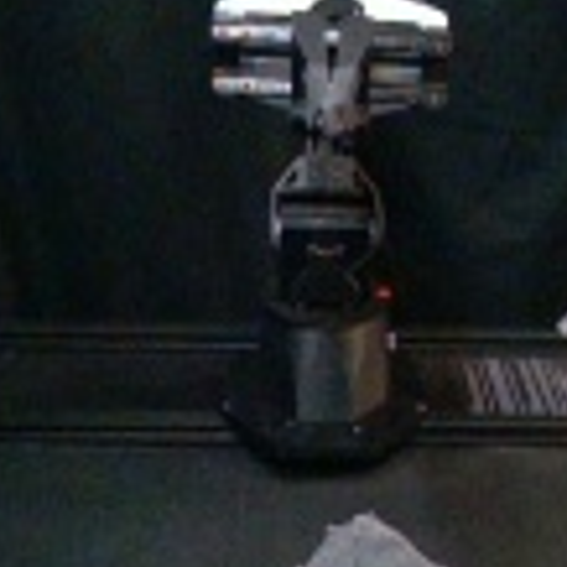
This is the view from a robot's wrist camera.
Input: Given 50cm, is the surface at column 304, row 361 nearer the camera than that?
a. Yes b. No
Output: b
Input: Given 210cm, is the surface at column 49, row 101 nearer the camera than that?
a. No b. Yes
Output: b
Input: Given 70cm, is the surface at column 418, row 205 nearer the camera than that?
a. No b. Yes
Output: a
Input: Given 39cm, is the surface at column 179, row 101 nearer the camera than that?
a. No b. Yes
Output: a
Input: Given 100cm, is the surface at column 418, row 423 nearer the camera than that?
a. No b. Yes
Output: b
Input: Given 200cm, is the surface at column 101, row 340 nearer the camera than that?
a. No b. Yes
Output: b
